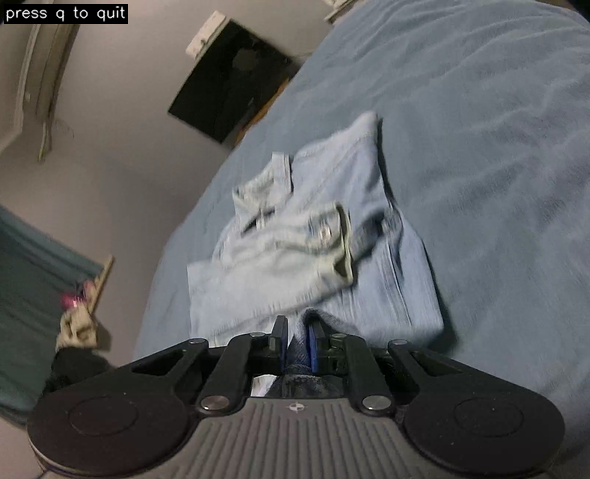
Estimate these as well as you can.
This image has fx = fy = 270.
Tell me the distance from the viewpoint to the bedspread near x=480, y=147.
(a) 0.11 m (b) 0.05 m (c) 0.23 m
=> (c) 0.23 m
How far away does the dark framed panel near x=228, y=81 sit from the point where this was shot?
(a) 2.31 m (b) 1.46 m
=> (b) 1.46 m
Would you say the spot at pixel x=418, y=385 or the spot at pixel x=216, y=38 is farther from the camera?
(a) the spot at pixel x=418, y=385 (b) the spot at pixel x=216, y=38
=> (b) the spot at pixel x=216, y=38
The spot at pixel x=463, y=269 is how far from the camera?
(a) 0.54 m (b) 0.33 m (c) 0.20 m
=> (c) 0.20 m
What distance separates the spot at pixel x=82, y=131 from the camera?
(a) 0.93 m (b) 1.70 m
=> (b) 1.70 m
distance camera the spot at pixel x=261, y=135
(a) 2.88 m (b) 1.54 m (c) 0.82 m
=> (c) 0.82 m
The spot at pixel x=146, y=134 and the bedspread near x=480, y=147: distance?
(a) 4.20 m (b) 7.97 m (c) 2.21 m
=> (c) 2.21 m
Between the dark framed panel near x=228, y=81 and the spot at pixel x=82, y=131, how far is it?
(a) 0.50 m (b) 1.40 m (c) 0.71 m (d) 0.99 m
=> (b) 1.40 m
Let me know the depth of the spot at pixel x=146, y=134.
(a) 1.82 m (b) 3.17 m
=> (a) 1.82 m
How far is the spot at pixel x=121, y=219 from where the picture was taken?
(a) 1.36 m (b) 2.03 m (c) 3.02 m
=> (b) 2.03 m
